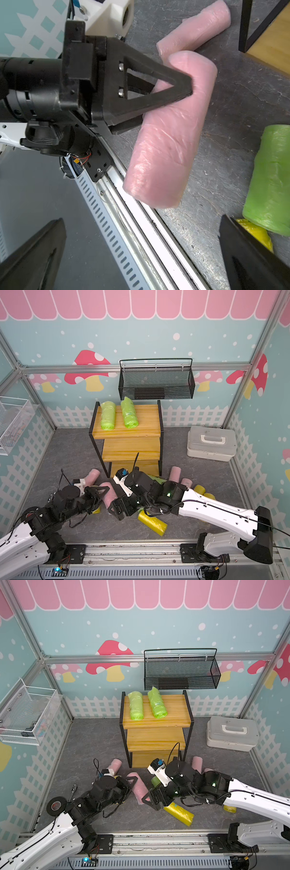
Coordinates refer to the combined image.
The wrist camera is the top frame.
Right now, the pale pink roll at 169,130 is 3.2 in from the gripper tips.
